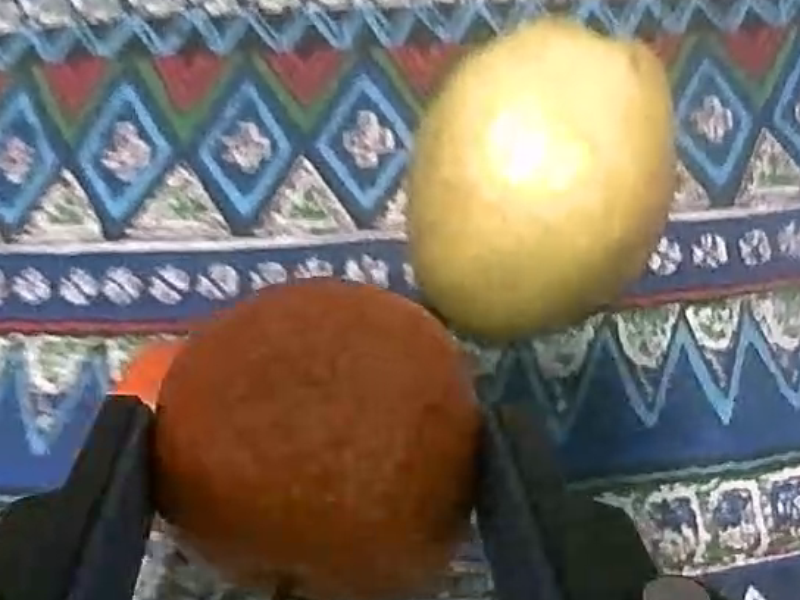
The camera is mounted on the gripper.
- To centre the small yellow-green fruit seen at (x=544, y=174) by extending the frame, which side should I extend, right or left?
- Right
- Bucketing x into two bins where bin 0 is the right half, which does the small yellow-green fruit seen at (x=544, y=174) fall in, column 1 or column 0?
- Column 0
